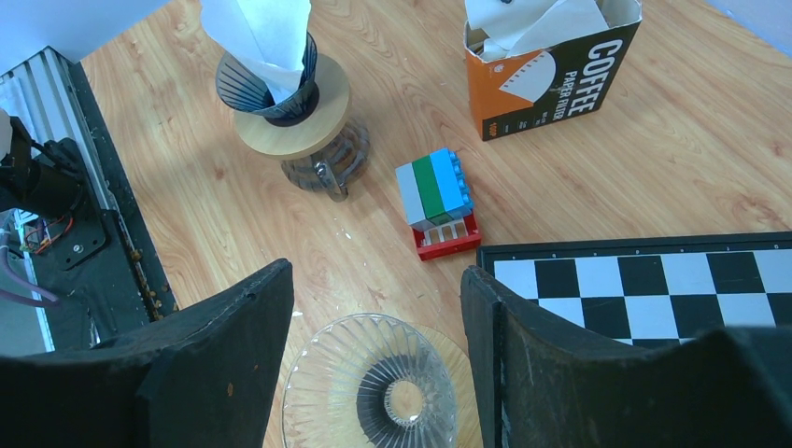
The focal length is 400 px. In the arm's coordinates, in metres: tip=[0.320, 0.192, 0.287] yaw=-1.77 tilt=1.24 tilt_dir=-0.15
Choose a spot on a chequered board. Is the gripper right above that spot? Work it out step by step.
Chequered board: at (650, 291)
Going straight down, the gripper lands at: (430, 333)
Offset right in the image: about 0.194 m
Offset up in the image: about 0.026 m
Image right, in the arm's axes = (cos(yaw), sin(yaw)) = (cos(-1.77), sin(-1.77)) = (-0.198, -0.980)
Image up, in the arm's axes = (-sin(yaw), cos(yaw)) = (0.980, -0.198)
Move = offset right * image right + offset up * image up = 0.194 * (-0.198, -0.980) + 0.026 * (0.980, -0.198) = (-0.013, -0.195) m
Target = tip + move = (0.320, 0.192) + (-0.013, -0.195) = (0.307, -0.003) m
Length of the move = sqrt((-0.013)^2 + (-0.195)^2) = 0.195 m
Lined up (within 0.02 m)? 0.195 >= 0.02, so no
